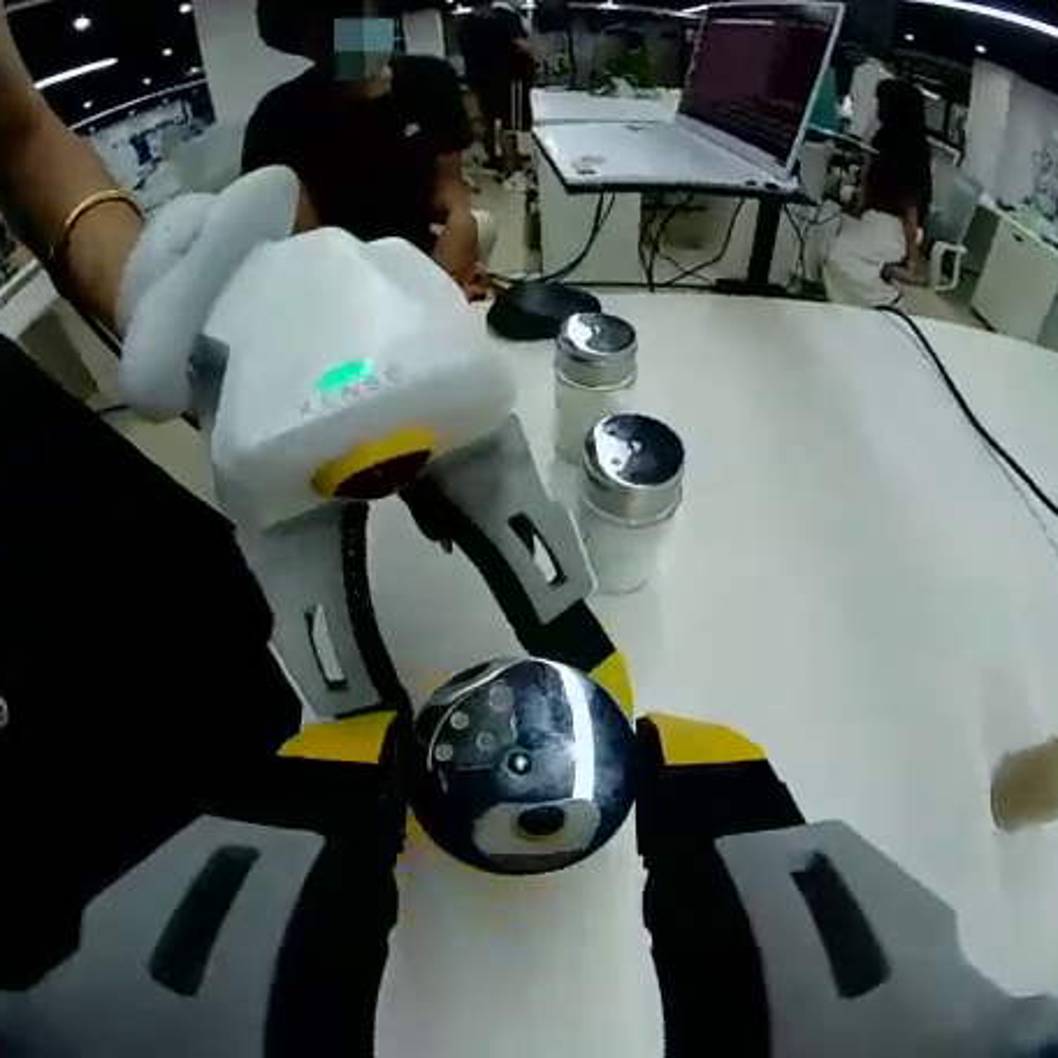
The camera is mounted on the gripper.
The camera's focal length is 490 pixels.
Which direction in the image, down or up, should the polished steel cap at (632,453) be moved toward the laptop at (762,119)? up
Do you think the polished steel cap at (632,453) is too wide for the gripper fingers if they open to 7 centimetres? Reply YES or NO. NO
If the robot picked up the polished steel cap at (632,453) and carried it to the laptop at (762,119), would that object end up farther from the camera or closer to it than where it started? farther
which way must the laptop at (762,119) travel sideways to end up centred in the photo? left
